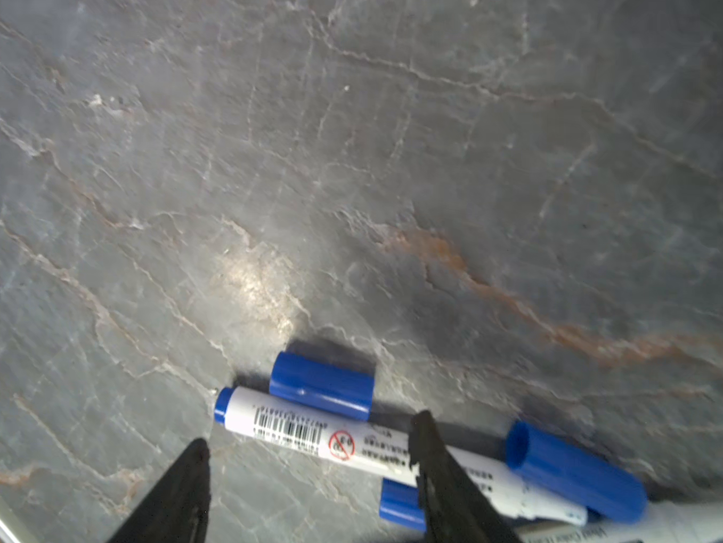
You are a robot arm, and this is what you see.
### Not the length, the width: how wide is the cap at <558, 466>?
0.5 inches.

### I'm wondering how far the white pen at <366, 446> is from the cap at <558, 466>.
2.2 inches.

